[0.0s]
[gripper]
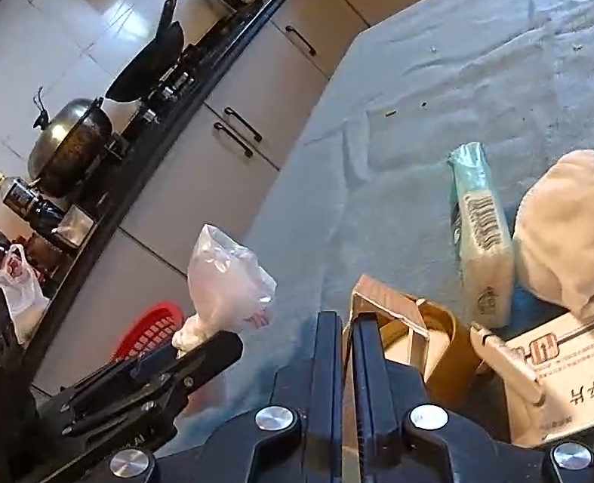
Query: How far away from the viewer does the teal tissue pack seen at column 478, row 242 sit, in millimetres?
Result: approx. 170 millimeters
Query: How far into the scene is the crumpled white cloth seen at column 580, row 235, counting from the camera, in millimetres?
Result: approx. 141 millimeters
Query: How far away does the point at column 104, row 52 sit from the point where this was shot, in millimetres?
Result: approx. 1502 millimeters
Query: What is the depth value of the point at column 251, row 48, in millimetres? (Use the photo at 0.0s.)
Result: approx. 1246 millimeters
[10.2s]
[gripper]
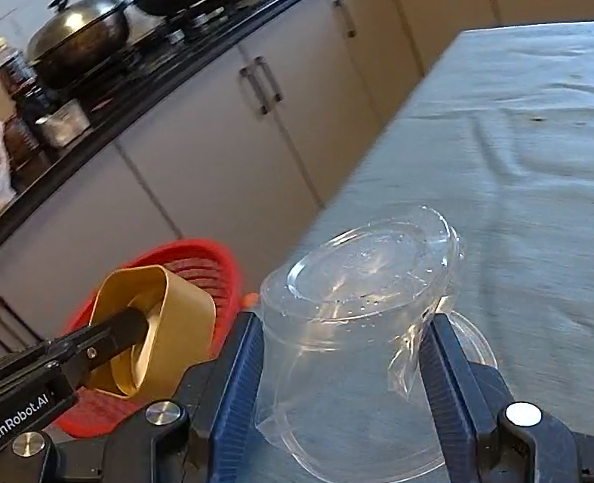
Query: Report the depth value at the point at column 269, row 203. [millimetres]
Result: approx. 1154 millimeters
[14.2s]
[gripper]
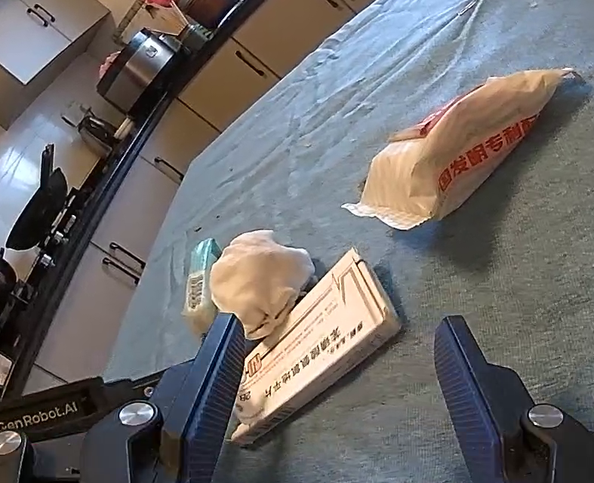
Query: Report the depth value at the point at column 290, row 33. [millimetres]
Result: approx. 1465 millimeters
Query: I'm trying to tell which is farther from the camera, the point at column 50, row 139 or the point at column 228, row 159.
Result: the point at column 50, row 139
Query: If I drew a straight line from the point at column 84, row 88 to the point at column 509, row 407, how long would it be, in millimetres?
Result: approx. 2426 millimeters
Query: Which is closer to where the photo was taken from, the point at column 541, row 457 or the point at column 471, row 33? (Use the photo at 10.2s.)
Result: the point at column 541, row 457
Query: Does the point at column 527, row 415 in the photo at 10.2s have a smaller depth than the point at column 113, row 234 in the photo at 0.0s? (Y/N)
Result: Y
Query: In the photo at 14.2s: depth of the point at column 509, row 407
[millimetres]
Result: approx. 80 millimeters
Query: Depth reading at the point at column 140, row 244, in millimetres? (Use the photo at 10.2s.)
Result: approx. 899 millimeters
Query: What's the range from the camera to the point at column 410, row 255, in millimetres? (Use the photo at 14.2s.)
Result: approx. 230 millimeters
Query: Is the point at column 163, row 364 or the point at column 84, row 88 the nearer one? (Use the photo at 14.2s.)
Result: the point at column 163, row 364
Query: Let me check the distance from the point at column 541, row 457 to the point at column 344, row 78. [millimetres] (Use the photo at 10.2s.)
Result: approx. 1363 millimeters
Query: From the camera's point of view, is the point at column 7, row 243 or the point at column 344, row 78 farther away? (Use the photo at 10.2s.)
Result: the point at column 344, row 78
